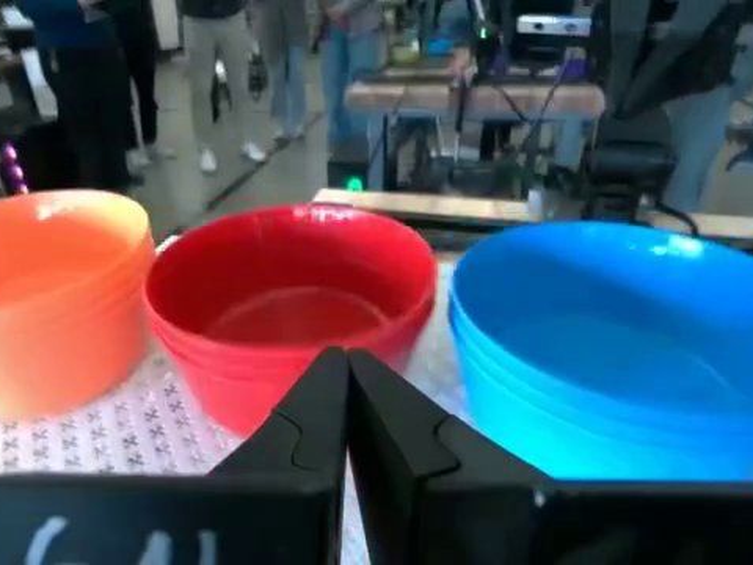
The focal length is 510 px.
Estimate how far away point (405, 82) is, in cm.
162.9
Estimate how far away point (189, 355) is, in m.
0.180
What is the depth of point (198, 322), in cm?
25.0
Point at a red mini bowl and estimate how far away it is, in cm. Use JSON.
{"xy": [287, 281], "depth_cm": 27.9}
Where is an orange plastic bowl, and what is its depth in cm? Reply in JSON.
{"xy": [11, 363], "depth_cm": 21.0}
